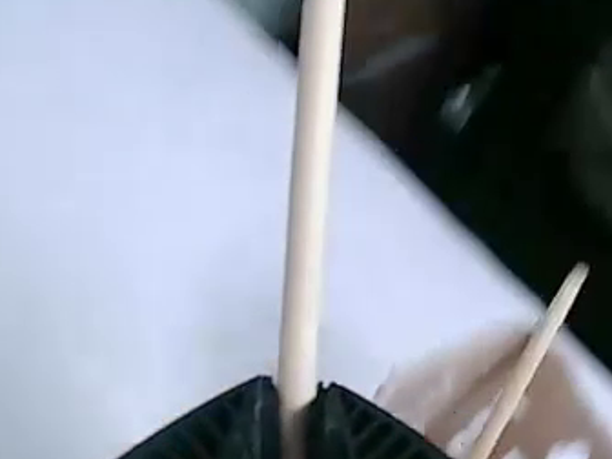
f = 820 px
Q1. how far is it the slanting chopstick at (525,357) to the surface at (48,401)
Answer in a sentence.
A1. In the real scene, the slanting chopstick at (525,357) and the surface at (48,401) are separated by 211 millimetres, point to point.

Q2. What's the camera's distance to the surface at (580,408)? Answer in a sentence.
A2. The scene depth at the surface at (580,408) is 248 millimetres.

Q3. Judging from the image, how far is the surface at (81,427) from the surface at (580,408)? Answer in a sentence.
A3. As the crow flies, the surface at (81,427) to the surface at (580,408) is 211 millimetres.

